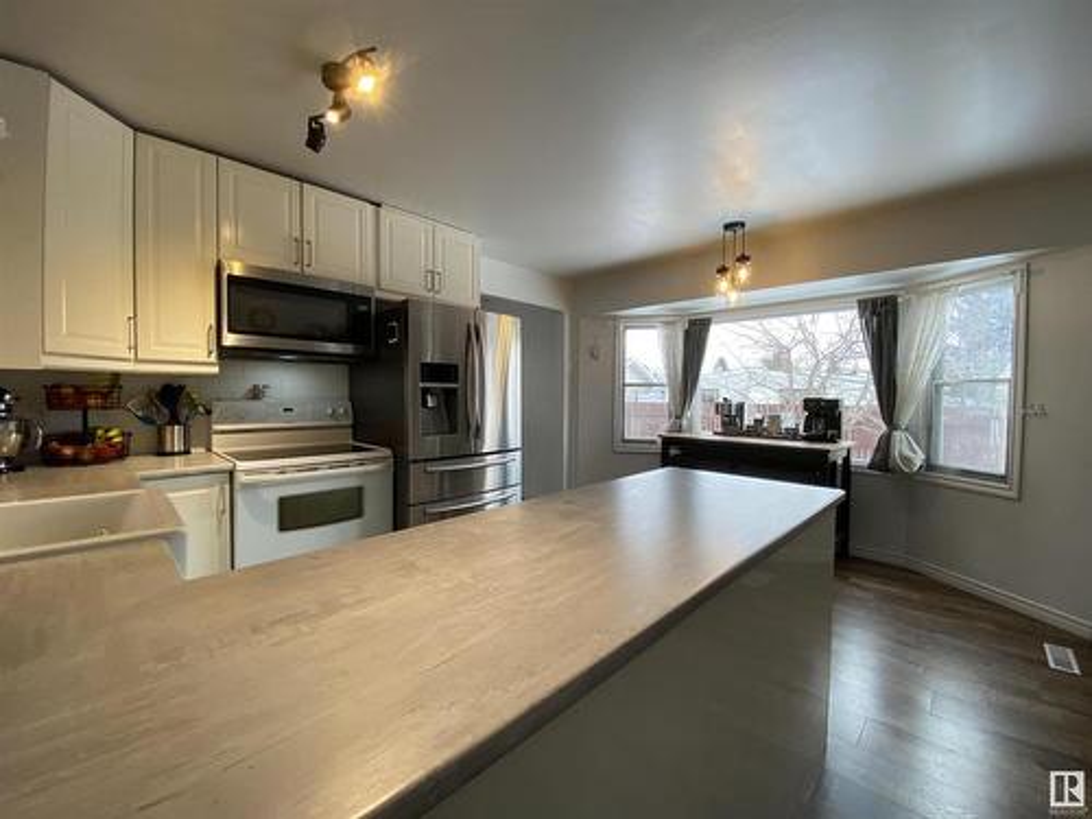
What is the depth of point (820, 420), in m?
3.672
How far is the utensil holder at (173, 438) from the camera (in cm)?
242.6
